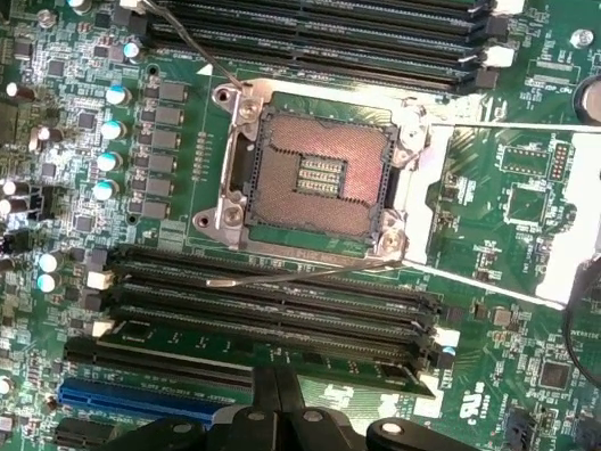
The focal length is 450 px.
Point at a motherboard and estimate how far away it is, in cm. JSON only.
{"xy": [402, 137], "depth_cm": 19.2}
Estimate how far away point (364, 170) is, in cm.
19.6
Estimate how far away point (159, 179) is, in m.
0.194
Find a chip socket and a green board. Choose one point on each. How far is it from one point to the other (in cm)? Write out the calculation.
Chip socket: at (321, 169), depth ≈ 19.7 cm
Green board: at (513, 171), depth ≈ 19.5 cm
Offset in the image plane ≈ 8.4 cm
Depth offset = 19.7 − 19.5 = 0.2 cm
Straight-line distance = √(offset in the image plane² + depth offset²) = √(8.4² + 0.2²) = 8.4 cm
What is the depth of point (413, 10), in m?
0.188
